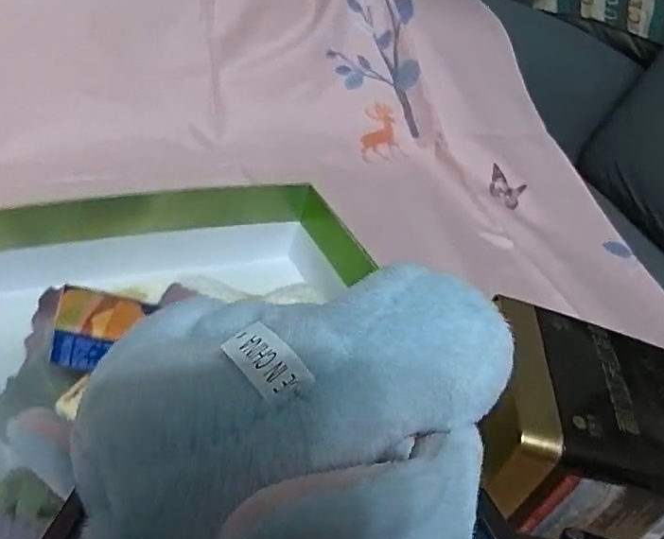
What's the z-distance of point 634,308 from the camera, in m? It's roughly 0.593 m from the lens.
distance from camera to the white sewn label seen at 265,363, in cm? Estimated at 8.6 cm.
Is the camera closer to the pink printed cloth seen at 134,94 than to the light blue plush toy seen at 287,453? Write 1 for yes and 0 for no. 0
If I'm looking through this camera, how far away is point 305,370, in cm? 8.6 cm from the camera.
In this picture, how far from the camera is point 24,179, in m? I'd estimate 0.460 m.
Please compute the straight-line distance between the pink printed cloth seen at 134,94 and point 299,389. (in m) 0.533 m or so.
